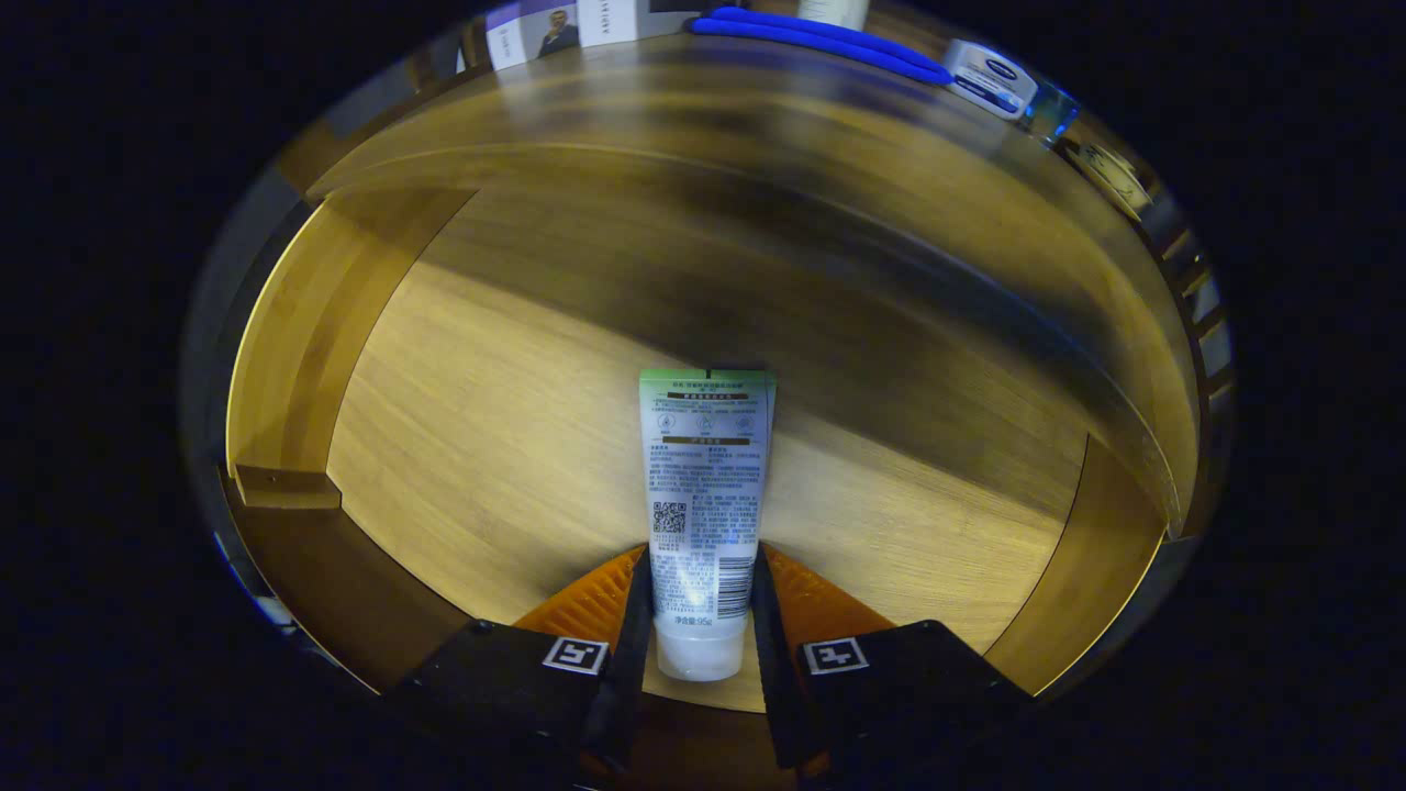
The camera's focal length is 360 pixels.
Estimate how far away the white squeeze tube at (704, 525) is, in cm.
13.7
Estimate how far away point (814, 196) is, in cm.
16.4
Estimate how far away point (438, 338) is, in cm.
15.1
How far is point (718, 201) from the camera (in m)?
0.16
